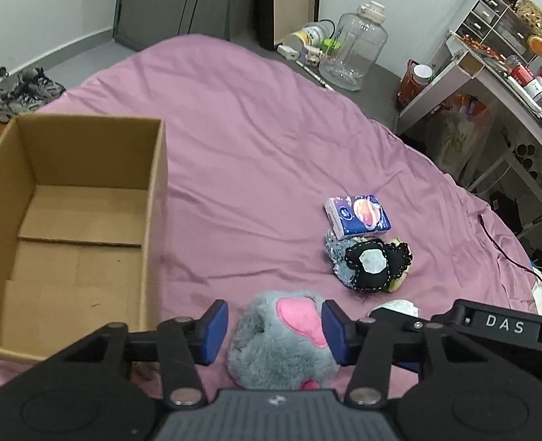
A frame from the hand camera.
> please estimate depth for the open cardboard box near (x=53, y=222)
Give it in inches. Round it.
10
> How much distance separates the camera from the black stitched pouch near (x=375, y=265), in inches? Round it.
12
> How do the black bar near (x=507, y=330) and the purple bed sheet near (x=247, y=131) compare, which is closer to the camera?
black bar
> Compute the depth of point (x=257, y=290) in camera coordinates. Give it in inches. Round it.
11
> please estimate depth for point (x=318, y=142)
Give it in inches. Round it.
18
> Which of point (x=43, y=98) and point (x=438, y=341) is at the front, depth-wise?
point (x=438, y=341)
